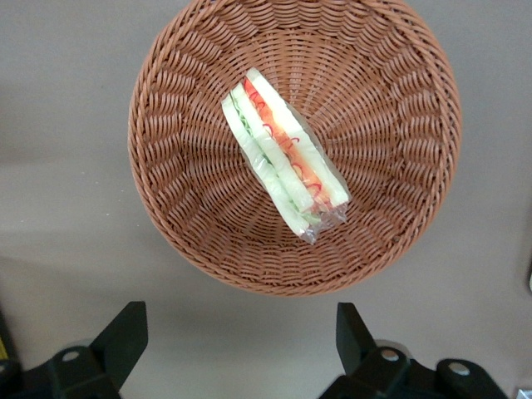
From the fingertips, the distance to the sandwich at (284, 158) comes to 12 cm.
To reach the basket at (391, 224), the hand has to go right.
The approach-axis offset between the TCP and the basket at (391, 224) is 16 cm.
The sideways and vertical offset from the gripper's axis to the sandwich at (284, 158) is 2 cm to the right and 7 cm up.
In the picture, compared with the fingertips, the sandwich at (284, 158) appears higher.
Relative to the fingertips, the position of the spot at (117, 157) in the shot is higher.
